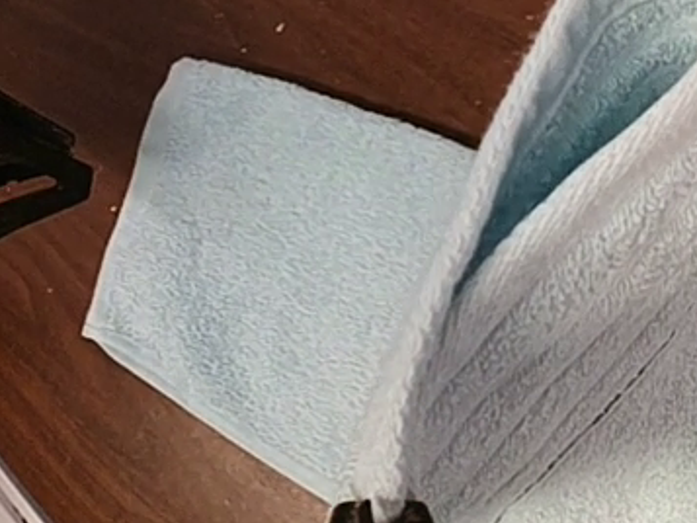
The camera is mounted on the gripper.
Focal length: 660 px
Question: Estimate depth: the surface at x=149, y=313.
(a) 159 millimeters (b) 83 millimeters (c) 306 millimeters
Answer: (c)

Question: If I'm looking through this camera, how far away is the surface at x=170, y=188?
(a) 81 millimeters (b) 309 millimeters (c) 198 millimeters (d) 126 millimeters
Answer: (b)

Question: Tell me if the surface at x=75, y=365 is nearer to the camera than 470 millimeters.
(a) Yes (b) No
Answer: (a)

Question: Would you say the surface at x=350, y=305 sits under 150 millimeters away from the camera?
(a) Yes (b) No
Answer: (b)

